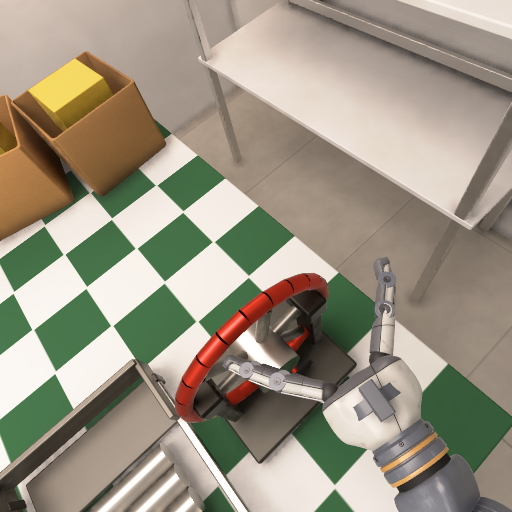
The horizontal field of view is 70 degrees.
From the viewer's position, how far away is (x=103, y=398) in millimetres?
595

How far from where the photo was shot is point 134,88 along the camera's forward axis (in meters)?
0.796

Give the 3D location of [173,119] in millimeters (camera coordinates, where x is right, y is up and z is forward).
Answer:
(-462, 765, 2027)

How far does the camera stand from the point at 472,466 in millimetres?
520

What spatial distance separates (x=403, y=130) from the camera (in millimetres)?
1073

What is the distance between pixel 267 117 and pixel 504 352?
1571 mm

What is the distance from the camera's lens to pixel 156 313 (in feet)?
2.372

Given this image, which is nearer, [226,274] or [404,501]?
[404,501]

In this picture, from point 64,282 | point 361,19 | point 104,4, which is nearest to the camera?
point 64,282

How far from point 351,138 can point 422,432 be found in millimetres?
949

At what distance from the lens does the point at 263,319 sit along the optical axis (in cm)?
41.6

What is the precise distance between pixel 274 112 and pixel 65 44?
1047 mm

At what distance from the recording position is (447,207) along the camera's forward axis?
0.926 metres

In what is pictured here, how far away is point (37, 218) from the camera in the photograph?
89.2cm

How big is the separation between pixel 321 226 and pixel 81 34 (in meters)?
1.282

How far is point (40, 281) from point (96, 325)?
7.73 inches

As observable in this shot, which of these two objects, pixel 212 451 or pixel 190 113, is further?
pixel 190 113

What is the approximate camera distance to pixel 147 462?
560 mm

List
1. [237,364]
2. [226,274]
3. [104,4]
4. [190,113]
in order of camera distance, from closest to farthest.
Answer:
[237,364] < [226,274] < [104,4] < [190,113]

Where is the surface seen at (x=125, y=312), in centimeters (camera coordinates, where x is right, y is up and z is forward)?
(-26.6, -11.5, 73.6)

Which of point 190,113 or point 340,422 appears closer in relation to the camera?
point 340,422

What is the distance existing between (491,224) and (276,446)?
1332mm

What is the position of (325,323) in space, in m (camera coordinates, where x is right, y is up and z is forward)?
(0.126, -0.122, 0.655)
